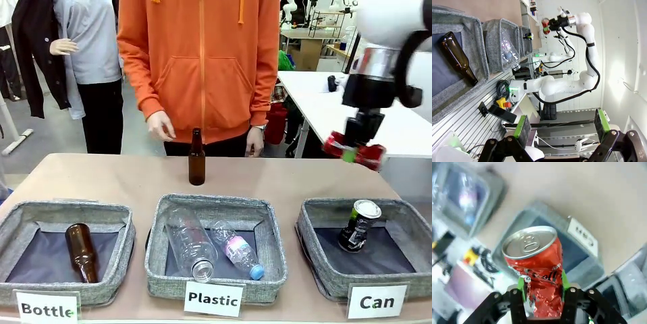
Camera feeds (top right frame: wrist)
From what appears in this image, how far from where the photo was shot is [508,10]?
73.0 cm

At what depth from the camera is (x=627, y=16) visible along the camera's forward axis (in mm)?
1660

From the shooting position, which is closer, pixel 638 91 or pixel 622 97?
pixel 638 91

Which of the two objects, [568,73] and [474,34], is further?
[568,73]

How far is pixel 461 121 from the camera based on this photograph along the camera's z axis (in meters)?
0.465

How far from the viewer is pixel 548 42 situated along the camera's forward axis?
3402mm

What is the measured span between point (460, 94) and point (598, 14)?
3801 mm

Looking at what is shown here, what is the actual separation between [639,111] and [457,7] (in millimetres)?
2618

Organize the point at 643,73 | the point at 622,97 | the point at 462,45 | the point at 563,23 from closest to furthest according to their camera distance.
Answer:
the point at 462,45, the point at 563,23, the point at 643,73, the point at 622,97

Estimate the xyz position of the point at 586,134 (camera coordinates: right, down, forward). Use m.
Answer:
(1.414, 1.538, 3.232)

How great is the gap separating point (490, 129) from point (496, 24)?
0.605m

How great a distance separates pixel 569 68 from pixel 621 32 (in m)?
1.903

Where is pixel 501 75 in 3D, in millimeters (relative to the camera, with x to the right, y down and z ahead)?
(-301, -58, 921)

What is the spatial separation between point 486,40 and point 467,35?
0.270 feet

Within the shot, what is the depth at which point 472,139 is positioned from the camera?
0.509 metres

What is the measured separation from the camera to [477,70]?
0.399 metres

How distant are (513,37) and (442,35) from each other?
472mm

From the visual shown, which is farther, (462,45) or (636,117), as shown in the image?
(636,117)

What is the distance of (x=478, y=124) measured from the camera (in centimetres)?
58.5

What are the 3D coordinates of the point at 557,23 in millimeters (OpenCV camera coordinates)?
(120, -403, 753)

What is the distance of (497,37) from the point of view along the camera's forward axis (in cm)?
41.5

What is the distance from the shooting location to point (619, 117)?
8.041 ft

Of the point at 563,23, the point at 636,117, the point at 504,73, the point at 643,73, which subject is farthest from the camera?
the point at 636,117
